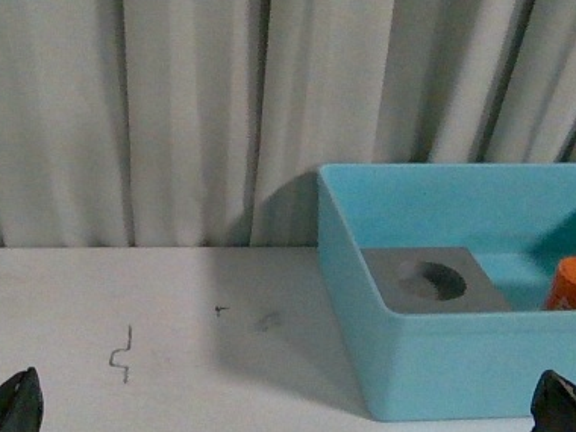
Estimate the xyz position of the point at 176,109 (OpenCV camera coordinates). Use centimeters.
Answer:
(-10.0, -9.5, 53.9)

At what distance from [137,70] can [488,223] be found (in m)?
0.378

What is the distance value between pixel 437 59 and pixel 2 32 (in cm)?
37.9

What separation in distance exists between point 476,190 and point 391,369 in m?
0.271

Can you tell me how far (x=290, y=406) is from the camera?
1.464 ft

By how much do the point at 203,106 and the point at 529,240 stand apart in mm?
364

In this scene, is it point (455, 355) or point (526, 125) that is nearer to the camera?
point (455, 355)

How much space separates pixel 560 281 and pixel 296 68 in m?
0.268

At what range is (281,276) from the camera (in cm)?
59.4

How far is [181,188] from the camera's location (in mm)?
592

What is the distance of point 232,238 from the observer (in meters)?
0.638

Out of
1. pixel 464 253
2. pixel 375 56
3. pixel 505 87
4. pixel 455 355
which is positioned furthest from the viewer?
pixel 505 87

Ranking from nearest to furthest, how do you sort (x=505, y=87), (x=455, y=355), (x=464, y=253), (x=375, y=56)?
(x=455, y=355) → (x=464, y=253) → (x=375, y=56) → (x=505, y=87)

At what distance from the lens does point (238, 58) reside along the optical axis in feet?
1.735

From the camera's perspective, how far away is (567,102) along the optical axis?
59.2 centimetres

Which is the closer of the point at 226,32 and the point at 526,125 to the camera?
the point at 226,32

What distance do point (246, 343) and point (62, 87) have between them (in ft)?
0.902

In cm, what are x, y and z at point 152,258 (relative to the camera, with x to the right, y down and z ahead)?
(-13.9, 4.3, 60.9)

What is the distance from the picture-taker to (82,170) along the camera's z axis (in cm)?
56.8

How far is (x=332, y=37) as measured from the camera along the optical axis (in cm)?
52.4

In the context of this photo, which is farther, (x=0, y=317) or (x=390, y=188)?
(x=390, y=188)

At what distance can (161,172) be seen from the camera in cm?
57.6

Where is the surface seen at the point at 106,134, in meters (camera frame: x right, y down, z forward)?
(-0.169, -0.076, 0.553)
